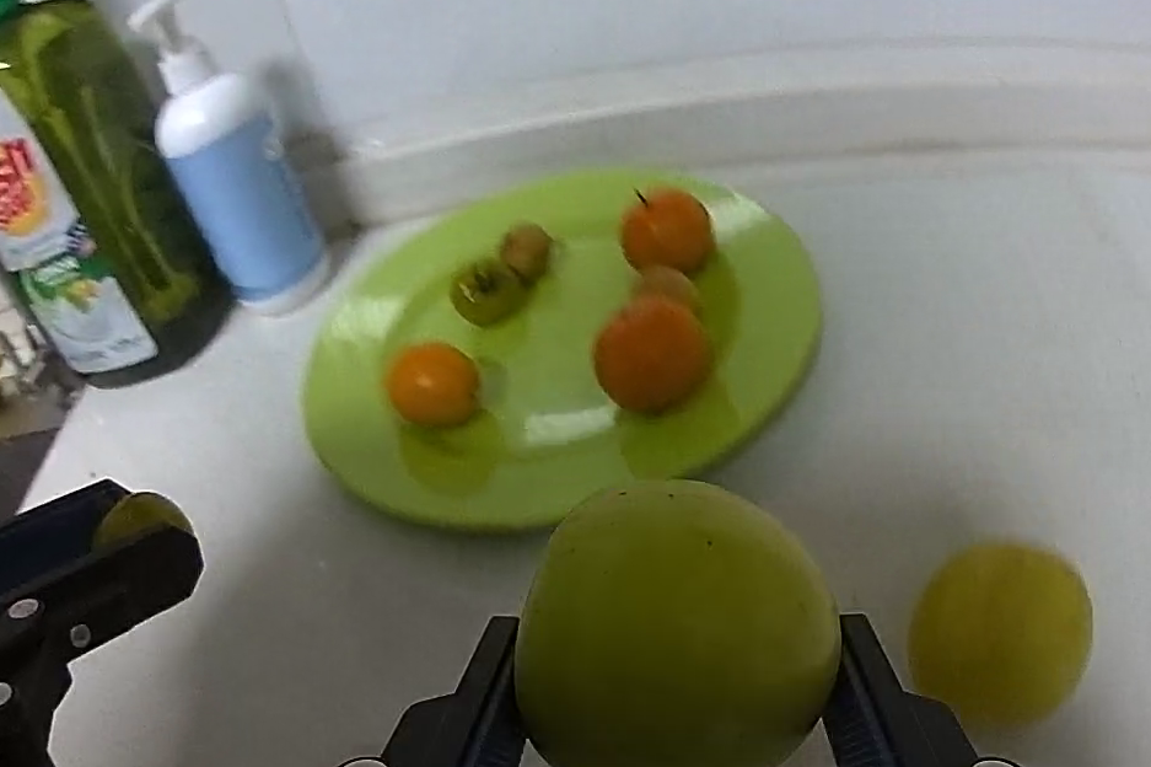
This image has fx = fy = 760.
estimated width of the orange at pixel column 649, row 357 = 1.6 in
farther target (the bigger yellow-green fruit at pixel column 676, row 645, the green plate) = the green plate
